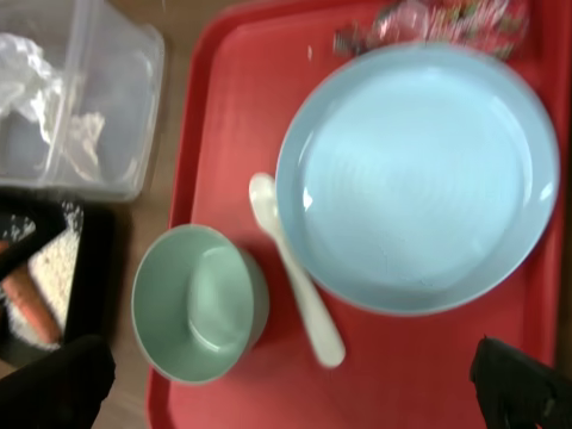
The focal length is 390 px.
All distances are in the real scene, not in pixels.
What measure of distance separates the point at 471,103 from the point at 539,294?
0.131 metres

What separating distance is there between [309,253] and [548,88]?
191mm

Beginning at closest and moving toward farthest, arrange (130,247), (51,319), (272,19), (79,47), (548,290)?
(548,290) → (79,47) → (272,19) → (130,247) → (51,319)

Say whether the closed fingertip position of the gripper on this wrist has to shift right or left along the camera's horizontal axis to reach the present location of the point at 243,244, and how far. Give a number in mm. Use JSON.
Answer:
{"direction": "left", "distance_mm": 37}

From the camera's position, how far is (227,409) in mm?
324

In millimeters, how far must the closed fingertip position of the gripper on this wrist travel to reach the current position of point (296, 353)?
219

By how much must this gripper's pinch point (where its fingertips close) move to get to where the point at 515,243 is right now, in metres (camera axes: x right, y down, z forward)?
(0.139, -0.017, 0.138)

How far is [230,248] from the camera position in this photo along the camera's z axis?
0.336m

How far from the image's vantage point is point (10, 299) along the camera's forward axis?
433mm

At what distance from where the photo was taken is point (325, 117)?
1.001 ft

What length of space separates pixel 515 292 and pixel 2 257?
0.907 feet

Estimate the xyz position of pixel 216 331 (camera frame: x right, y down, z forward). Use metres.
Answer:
(-0.060, 0.101, 0.334)

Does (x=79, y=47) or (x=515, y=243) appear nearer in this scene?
(x=515, y=243)

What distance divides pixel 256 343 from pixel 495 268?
0.188 metres

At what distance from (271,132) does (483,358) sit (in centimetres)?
27.2

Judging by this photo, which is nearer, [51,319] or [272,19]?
[272,19]

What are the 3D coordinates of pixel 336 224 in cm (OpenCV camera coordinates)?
(3.9, 0.8, 29.5)

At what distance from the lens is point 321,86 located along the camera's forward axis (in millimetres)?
294

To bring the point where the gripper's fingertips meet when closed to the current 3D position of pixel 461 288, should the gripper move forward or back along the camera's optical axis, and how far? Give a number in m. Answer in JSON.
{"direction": "forward", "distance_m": 0.149}

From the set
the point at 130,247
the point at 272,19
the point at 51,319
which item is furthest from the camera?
the point at 51,319

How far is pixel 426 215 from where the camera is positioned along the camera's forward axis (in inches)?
10.53

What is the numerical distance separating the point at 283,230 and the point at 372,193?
0.244 feet

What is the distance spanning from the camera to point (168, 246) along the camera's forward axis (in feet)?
1.052

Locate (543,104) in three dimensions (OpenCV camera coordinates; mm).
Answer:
(163, -69, 239)

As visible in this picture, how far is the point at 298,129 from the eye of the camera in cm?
30.3

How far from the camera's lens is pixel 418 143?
0.901ft

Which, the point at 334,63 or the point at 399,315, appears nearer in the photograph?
the point at 399,315
